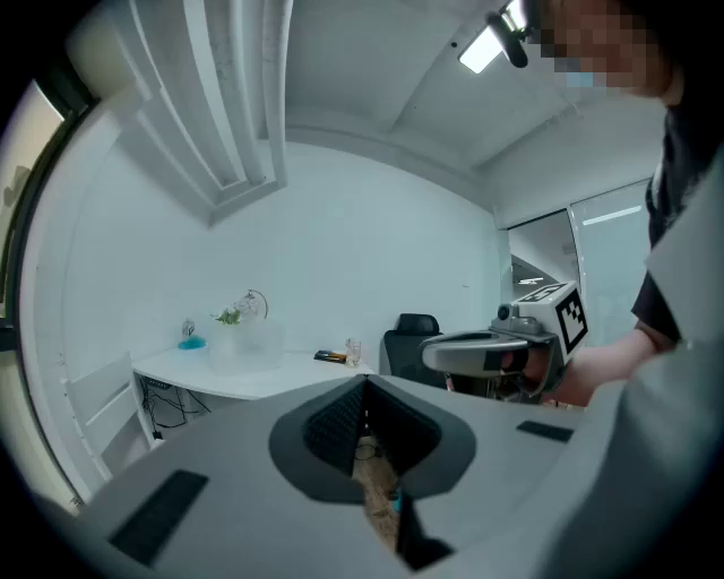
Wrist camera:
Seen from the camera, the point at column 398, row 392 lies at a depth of 8.3 cm.
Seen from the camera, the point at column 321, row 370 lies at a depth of 86.2 cm.
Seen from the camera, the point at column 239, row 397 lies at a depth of 47.8 cm.
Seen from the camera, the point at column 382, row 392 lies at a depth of 8.7 cm.
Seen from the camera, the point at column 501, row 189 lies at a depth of 185.5 cm.
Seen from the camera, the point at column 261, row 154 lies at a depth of 109.9 cm.
